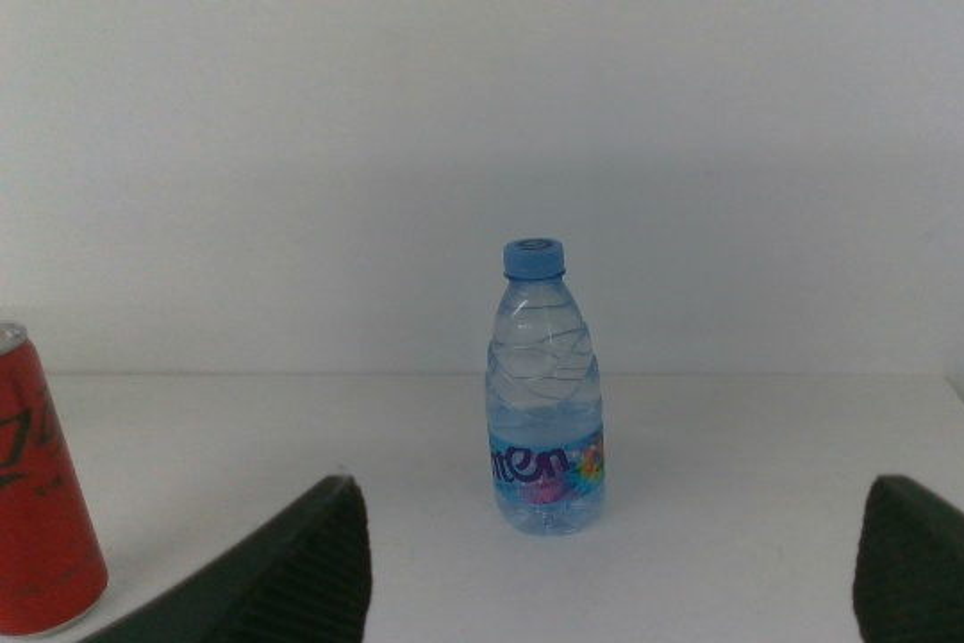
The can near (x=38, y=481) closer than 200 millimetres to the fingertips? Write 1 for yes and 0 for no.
0
